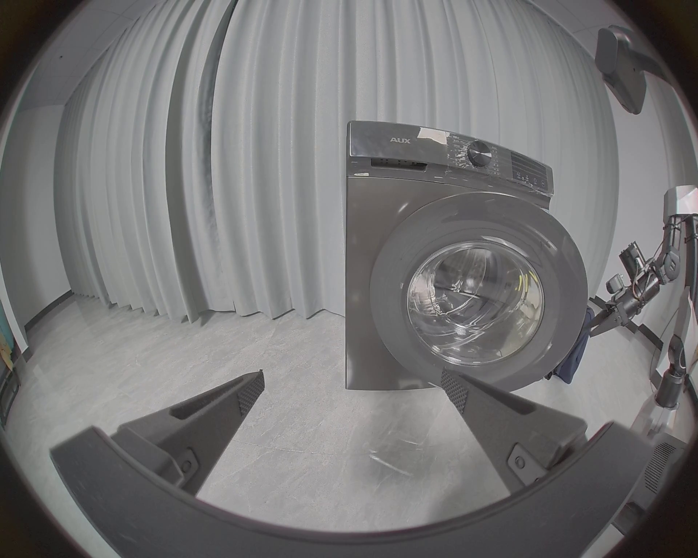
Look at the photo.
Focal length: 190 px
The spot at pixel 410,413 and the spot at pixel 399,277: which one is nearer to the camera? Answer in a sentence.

In the depth comparison of the spot at pixel 410,413 and the spot at pixel 399,277, the closer one is the spot at pixel 399,277.

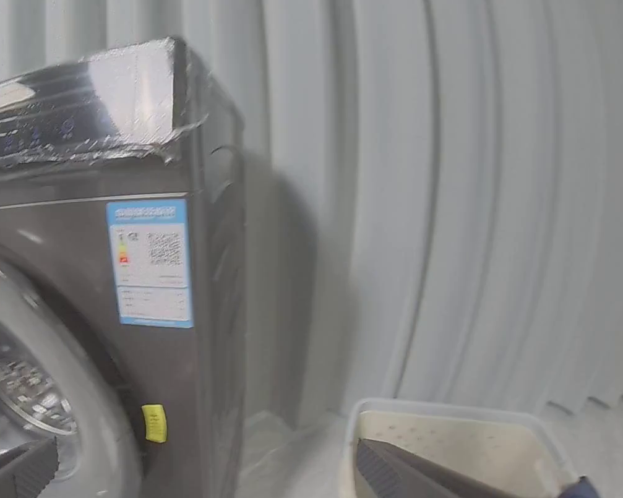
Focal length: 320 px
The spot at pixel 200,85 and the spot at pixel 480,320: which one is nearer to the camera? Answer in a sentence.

In the depth comparison of the spot at pixel 200,85 and the spot at pixel 480,320, the closer one is the spot at pixel 200,85.

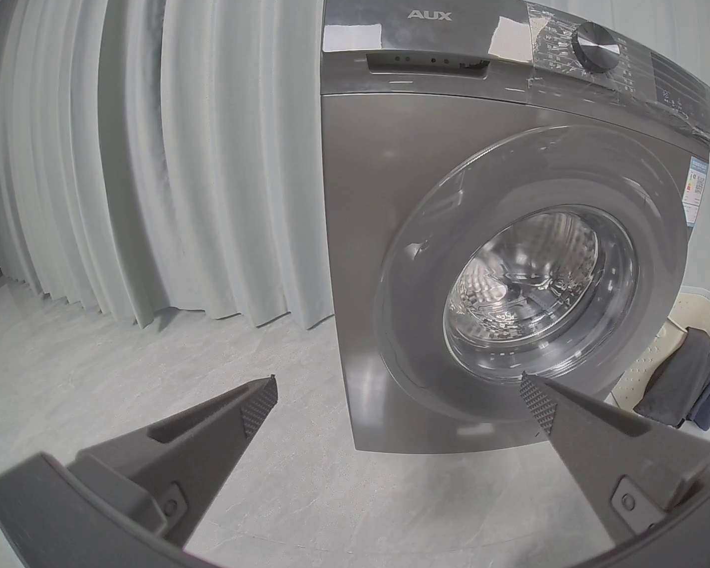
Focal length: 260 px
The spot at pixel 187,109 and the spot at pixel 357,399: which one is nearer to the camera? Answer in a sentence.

In the depth comparison of the spot at pixel 187,109 and the spot at pixel 357,399, the closer one is the spot at pixel 357,399.

